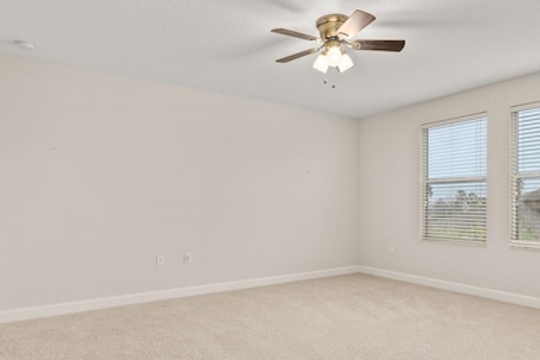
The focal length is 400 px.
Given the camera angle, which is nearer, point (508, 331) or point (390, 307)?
point (508, 331)

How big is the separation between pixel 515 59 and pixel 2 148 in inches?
188

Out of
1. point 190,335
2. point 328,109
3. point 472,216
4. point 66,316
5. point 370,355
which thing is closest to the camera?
point 370,355

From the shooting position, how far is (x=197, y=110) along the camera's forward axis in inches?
190

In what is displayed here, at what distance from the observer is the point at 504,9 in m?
2.74

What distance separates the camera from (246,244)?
5076 millimetres

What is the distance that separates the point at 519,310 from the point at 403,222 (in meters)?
1.89

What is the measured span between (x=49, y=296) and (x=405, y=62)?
4089mm

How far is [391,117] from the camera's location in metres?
5.68

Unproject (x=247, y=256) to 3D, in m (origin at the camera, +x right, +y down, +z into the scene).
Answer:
(-0.27, 1.00, 5.08)

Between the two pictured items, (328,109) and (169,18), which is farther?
(328,109)

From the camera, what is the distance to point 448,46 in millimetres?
3401

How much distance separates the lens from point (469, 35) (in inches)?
125

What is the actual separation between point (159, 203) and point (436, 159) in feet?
11.5

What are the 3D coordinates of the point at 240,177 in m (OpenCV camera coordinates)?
(-0.36, -0.01, 5.10)

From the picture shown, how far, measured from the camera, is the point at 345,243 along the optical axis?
19.7 feet

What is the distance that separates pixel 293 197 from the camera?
5.55 metres

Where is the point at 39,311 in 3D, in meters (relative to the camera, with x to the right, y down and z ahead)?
(-2.17, 1.26, 3.79)

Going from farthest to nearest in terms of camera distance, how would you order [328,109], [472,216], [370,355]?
[328,109] > [472,216] > [370,355]

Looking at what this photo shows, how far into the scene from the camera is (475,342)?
2.92m

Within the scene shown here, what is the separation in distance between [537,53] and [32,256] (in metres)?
5.00

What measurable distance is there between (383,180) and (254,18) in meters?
3.51

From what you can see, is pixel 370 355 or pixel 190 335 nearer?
pixel 370 355
